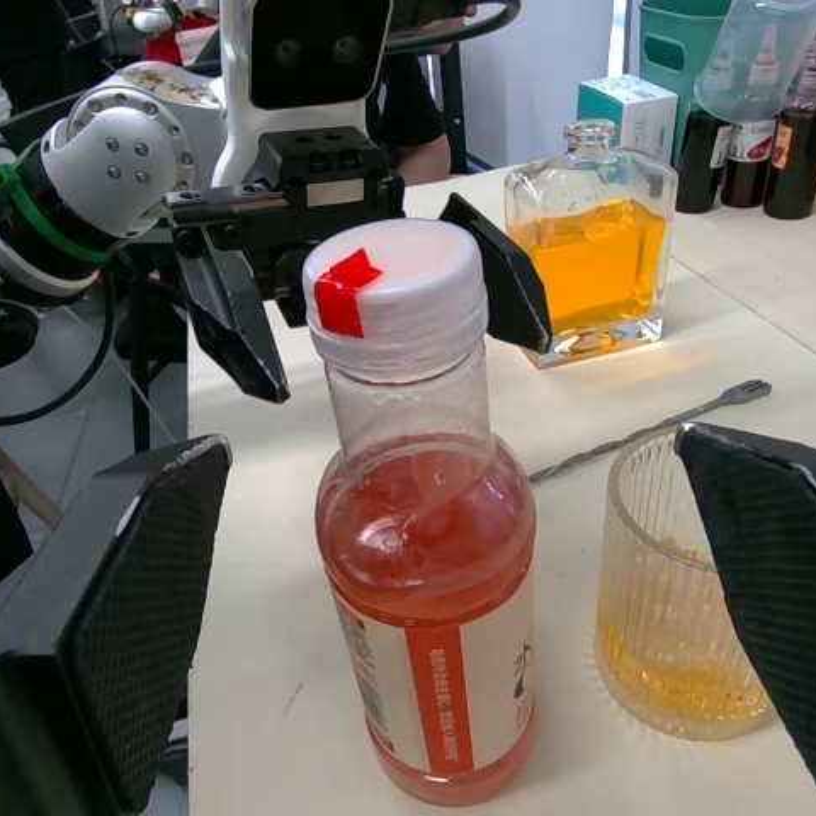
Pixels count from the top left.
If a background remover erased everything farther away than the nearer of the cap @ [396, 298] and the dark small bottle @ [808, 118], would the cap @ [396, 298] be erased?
no

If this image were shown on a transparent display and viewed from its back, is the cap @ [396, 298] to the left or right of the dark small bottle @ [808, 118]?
right

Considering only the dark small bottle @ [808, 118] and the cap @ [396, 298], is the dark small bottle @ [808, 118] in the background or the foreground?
the background

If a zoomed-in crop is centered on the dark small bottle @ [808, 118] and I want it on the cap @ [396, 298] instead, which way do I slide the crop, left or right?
left

